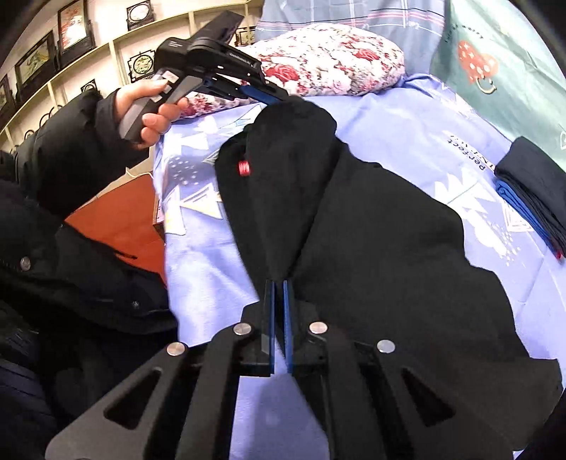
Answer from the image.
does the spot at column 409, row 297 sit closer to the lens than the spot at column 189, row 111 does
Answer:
yes
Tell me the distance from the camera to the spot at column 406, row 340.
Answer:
about 12.4 cm
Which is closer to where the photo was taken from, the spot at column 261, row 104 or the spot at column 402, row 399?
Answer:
the spot at column 402, row 399
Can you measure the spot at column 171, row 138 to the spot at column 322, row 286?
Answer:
about 40.9 cm
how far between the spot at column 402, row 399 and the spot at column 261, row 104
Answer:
about 55.0 cm
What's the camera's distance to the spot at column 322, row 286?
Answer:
about 15.7 cm
